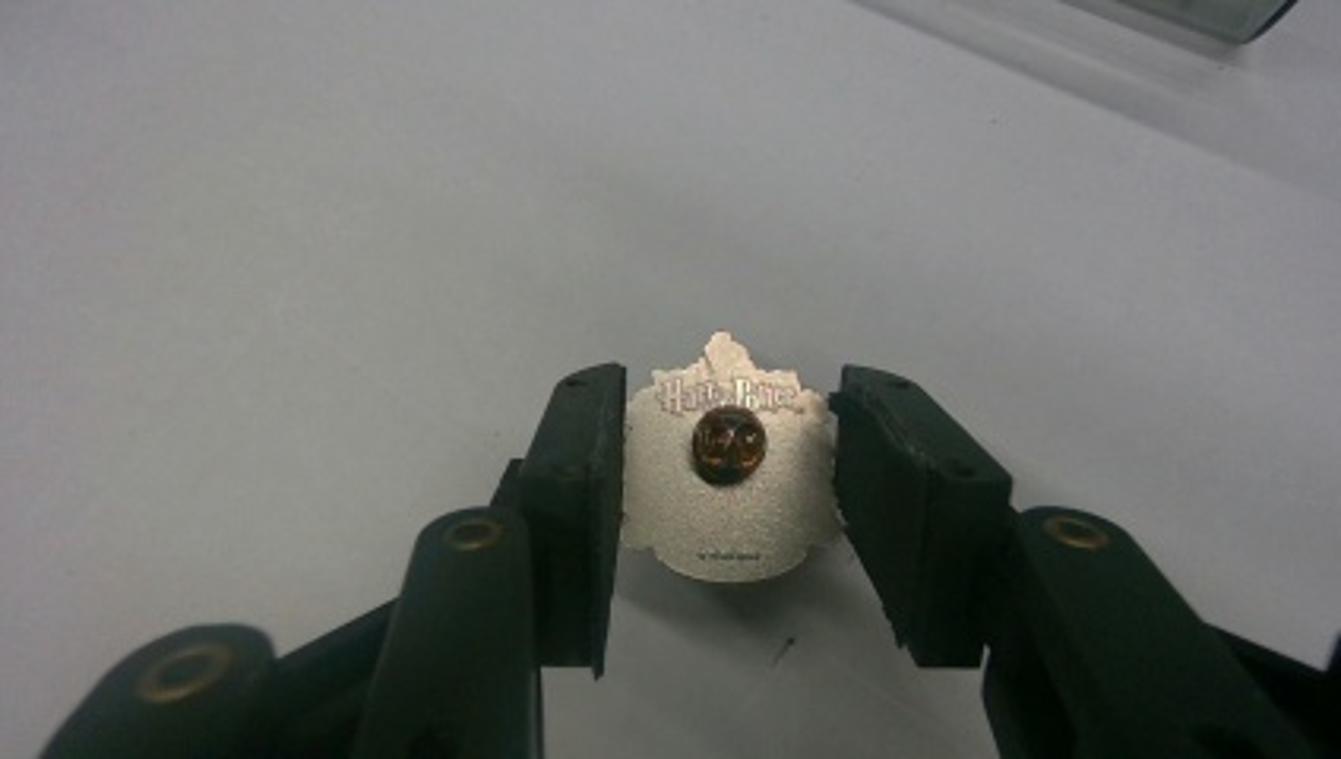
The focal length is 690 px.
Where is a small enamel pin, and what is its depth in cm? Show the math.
Position in the image: (729, 510)
Edges: (732, 339), (732, 580)
Size in pixels = 580 - 339 = 241 px
Actual size ≈ 3.3 cm
Depth = focal length * actual size / size in pixels = 690 * 3.3 / 241 = 9.4 cm
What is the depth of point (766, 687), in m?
0.112
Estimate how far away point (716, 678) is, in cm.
11.3
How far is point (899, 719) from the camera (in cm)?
10.9
